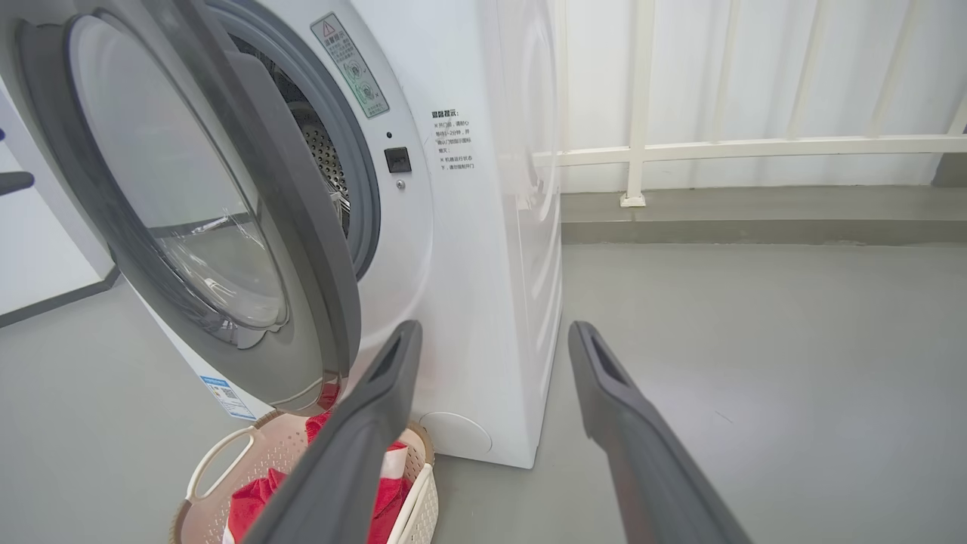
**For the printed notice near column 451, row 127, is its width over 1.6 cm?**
Yep

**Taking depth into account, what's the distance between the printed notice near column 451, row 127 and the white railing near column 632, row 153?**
105.4 cm

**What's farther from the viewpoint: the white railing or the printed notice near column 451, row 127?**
The white railing

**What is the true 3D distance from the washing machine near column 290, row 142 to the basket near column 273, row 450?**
52.1 cm

